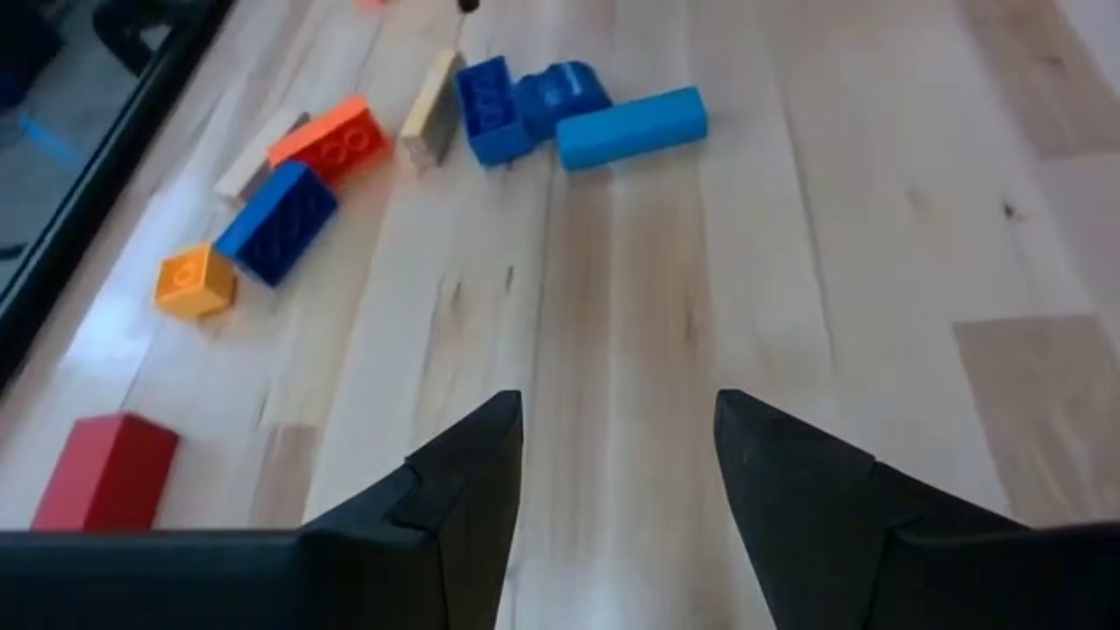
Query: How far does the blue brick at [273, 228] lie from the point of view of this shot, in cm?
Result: ~30.4 centimeters
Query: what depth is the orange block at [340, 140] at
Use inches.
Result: ~13.1 inches
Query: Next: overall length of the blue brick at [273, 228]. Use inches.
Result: ~2.5 inches
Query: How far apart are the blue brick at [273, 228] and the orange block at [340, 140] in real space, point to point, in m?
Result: ~0.067 meters
